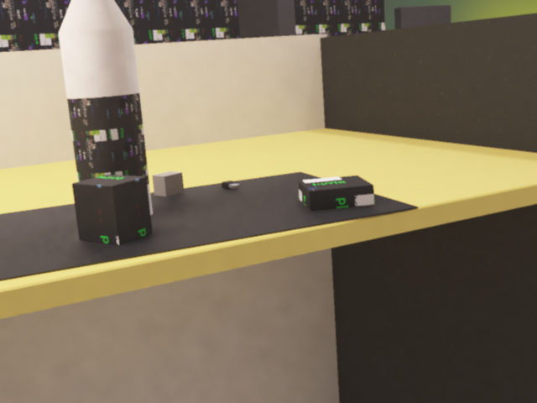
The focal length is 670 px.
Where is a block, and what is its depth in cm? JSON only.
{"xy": [168, 183], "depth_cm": 97.8}
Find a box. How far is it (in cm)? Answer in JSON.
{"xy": [112, 208], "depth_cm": 71.8}
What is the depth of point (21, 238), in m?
0.790
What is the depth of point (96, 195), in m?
0.727
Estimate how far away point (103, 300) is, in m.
1.553
